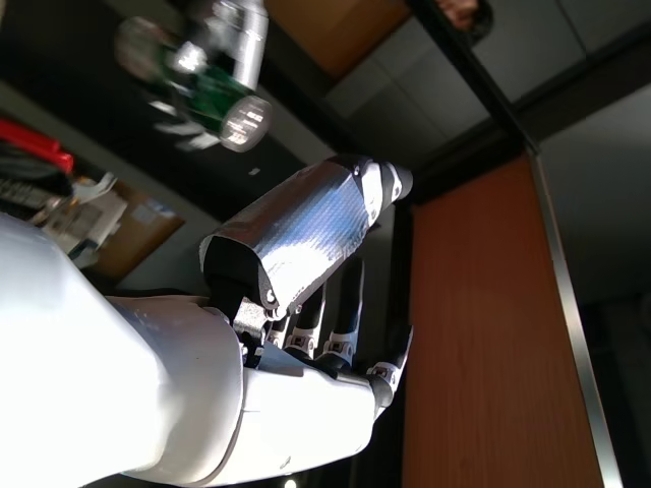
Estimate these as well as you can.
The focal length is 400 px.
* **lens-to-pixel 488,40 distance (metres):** 1.92
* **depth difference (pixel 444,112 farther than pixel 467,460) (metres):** 1.81
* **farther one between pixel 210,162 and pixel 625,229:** pixel 210,162
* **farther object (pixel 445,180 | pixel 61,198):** pixel 61,198
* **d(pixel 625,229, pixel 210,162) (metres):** 2.59
